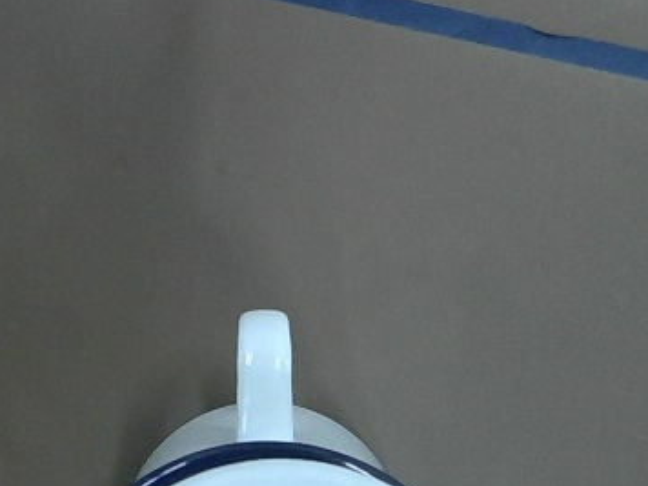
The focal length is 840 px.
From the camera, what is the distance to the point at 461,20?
0.988ft

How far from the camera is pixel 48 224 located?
28.9cm

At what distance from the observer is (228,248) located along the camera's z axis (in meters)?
0.294

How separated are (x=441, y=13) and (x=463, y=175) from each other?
5.6cm

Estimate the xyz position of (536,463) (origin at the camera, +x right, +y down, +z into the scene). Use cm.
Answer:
(7.4, 7.7, 30.3)

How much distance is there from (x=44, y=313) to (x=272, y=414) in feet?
0.364

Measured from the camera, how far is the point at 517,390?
303mm

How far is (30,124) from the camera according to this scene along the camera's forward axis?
28.9 centimetres

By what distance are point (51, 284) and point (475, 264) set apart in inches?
5.85

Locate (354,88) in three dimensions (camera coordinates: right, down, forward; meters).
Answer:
(0.010, -0.053, 0.298)

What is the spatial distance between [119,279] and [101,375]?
0.035 metres

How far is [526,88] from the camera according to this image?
0.303 meters

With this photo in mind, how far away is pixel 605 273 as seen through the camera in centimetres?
30.5

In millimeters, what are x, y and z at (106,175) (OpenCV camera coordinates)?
(-76, -24, 291)

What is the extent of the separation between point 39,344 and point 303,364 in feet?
0.307

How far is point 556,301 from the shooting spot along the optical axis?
0.997 feet

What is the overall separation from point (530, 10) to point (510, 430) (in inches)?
5.73

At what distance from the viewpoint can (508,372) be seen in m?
0.302
